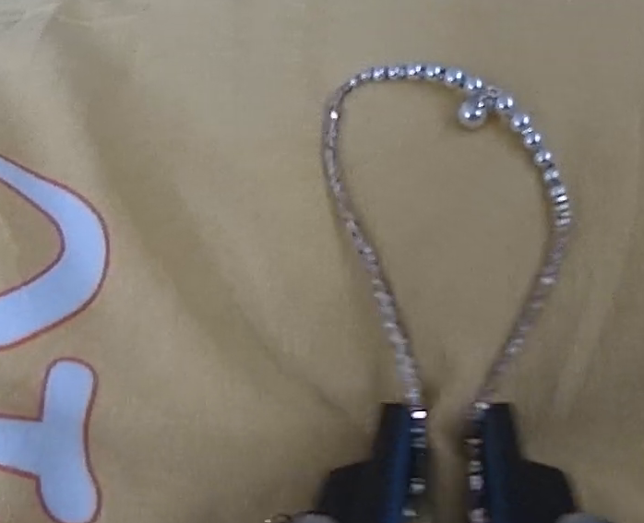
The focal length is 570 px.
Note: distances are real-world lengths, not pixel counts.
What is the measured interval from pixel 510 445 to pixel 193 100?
13.0cm

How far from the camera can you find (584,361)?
4.36 inches

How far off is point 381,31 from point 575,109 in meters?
0.07

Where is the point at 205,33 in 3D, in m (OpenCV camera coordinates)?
(-0.043, -0.077, 0.181)

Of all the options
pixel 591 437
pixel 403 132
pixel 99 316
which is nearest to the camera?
pixel 591 437

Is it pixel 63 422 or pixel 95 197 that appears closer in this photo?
pixel 63 422

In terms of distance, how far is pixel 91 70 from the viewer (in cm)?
17.6

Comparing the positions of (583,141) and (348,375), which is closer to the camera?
(348,375)

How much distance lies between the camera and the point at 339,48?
169 millimetres

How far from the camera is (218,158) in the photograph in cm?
15.1

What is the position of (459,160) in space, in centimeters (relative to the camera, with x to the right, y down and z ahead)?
(3.5, -2.6, 14.1)

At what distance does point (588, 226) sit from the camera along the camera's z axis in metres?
0.13

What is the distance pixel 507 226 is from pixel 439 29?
0.08 m

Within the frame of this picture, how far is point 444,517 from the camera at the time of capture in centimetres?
9.9

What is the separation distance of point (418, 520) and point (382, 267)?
56mm

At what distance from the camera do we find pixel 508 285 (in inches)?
4.83

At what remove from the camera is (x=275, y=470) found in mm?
107

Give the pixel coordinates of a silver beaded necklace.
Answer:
(455, 242)
